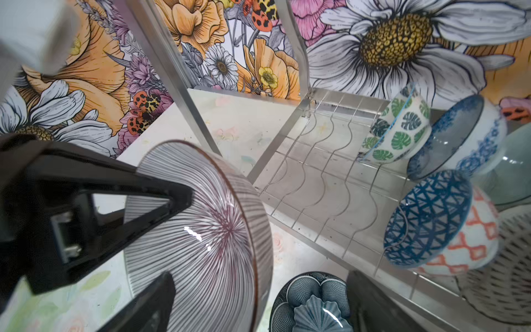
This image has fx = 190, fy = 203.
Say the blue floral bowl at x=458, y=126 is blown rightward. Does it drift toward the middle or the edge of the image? The edge.
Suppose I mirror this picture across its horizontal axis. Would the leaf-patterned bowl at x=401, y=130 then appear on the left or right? Right.
